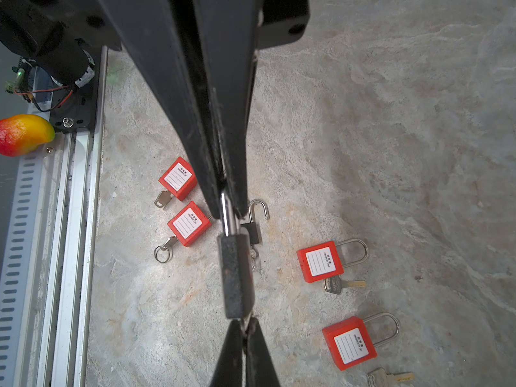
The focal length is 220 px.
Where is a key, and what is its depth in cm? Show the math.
Position in the image: (334, 284)
Edges: (324, 288), (359, 280)
Apparent span = sqrt((359 - 324)**2 + (288 - 280)**2) = 36 px
Actual span ~ 4.6 cm
Distance from the camera = focal length * actual span / apparent span = 220 * 4.6 / 36 = 28.1 cm
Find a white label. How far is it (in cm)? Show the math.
Position in the image: (349, 342)
Edges: (338, 351), (363, 341)
Apparent span = sqrt((363 - 338)**2 + (351 - 341)**2) = 27 px
Actual span ~ 3.1 cm
Distance from the camera = focal length * actual span / apparent span = 220 * 3.1 / 27 = 25.3 cm
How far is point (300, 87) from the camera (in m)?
0.344
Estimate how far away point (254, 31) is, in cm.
6.0
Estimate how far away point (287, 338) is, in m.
0.273
